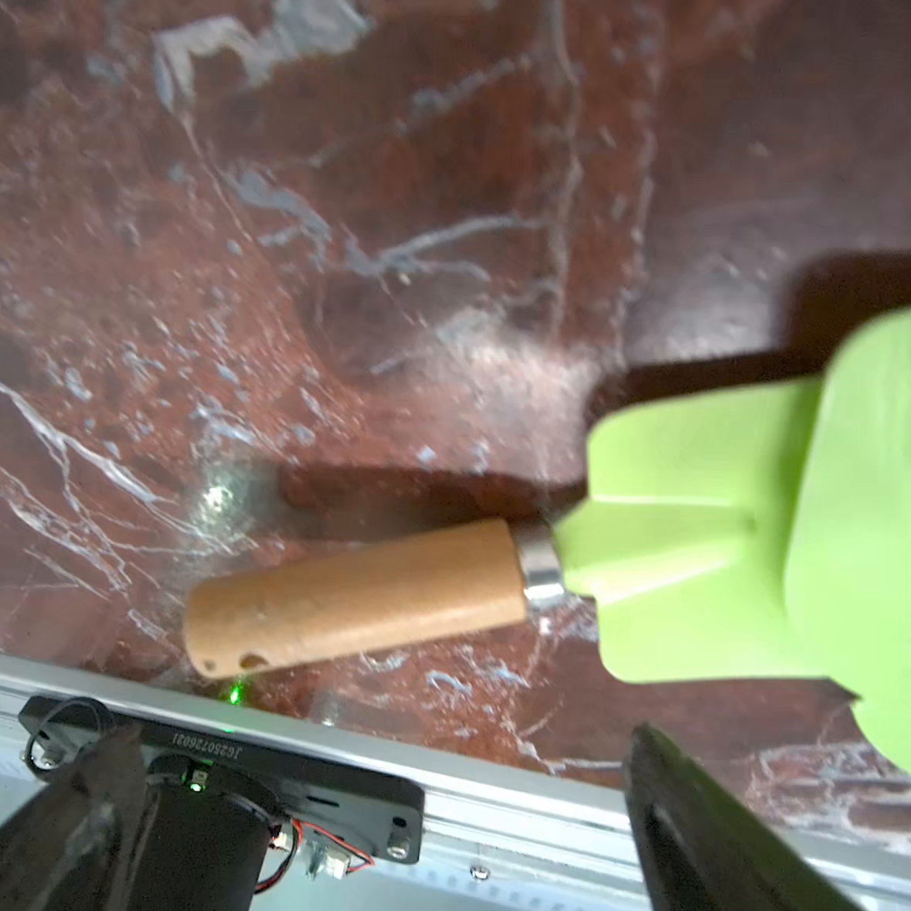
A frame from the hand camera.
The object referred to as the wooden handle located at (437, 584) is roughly 78 mm long.
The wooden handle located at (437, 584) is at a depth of 116 mm.
